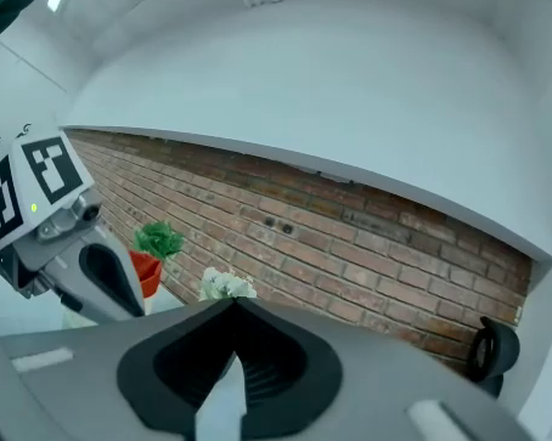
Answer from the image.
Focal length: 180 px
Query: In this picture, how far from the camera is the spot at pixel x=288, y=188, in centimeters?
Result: 68.3 centimeters.
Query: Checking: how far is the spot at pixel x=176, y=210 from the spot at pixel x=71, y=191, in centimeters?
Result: 72.8 centimeters.
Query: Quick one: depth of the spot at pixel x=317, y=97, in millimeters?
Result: 590 millimeters.
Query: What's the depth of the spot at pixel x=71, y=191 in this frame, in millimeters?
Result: 95 millimeters.
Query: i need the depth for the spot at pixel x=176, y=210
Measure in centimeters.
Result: 76.5 centimeters.
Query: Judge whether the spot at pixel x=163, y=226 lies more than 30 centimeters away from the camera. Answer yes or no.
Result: Yes.
